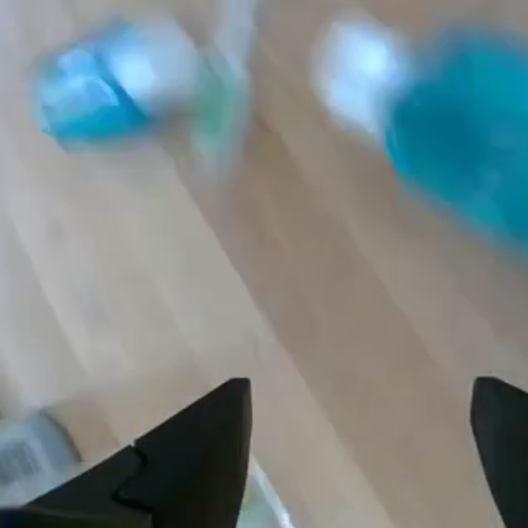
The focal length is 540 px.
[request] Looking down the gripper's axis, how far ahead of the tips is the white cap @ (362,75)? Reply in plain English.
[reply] Ignoring sideways offset, the white cap @ (362,75) is ahead of the fingertips along the tool axis by 0.059 m.
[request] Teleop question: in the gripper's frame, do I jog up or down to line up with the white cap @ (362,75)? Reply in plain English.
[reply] In the gripper's own frame, the vertical direction toward the white cap @ (362,75) is up.
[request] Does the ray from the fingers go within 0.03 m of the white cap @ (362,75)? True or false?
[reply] False.
